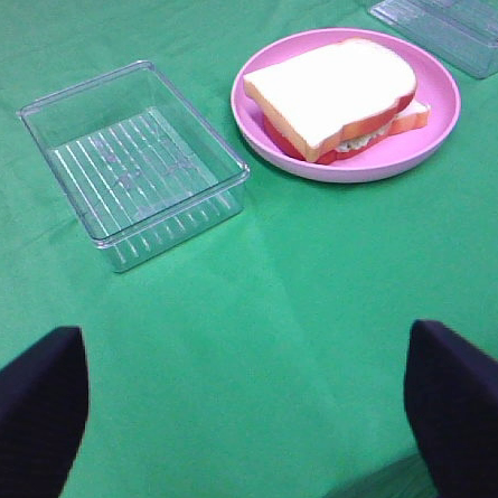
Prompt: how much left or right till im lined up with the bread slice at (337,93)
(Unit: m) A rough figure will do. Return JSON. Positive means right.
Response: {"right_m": 0.09}

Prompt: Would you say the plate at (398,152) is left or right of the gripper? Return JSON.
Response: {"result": "right"}

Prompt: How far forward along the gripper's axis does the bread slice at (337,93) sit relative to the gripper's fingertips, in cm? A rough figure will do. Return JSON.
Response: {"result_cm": 39}

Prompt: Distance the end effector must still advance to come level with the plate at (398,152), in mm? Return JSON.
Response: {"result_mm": 384}

